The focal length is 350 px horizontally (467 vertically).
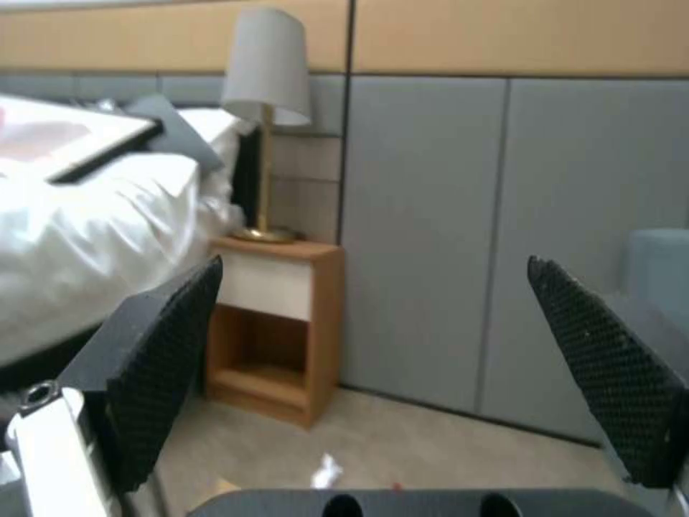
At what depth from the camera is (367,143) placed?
1.351 m

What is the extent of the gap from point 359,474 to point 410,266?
1.993 feet

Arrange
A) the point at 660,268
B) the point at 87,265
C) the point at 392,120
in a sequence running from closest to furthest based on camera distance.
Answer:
the point at 87,265 < the point at 660,268 < the point at 392,120

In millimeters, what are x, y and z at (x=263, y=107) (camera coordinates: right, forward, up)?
(-291, 1246, 406)

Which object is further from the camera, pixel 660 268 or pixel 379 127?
pixel 379 127

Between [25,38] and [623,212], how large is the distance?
2711 mm

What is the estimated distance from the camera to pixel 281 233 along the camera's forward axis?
1.337 meters

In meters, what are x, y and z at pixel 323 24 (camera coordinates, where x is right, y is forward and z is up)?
(-0.085, 1.339, 0.677)

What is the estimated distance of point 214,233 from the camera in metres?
1.207

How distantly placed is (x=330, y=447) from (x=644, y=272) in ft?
3.355

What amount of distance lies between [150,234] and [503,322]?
3.847ft

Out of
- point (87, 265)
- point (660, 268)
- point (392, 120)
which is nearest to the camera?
point (87, 265)

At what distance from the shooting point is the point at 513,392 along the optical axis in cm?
131.3

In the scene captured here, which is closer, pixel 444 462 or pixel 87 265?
pixel 87 265

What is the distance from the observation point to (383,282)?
1.405m

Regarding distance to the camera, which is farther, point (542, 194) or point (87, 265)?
point (542, 194)

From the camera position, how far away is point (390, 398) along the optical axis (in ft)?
4.757

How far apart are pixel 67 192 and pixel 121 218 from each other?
10.6 centimetres

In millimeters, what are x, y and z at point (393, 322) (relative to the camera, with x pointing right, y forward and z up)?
(195, 1414, -191)

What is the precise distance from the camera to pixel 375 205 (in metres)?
1.373

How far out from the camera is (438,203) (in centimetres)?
130.3

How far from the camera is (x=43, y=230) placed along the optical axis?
0.648 meters

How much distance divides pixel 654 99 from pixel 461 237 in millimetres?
649
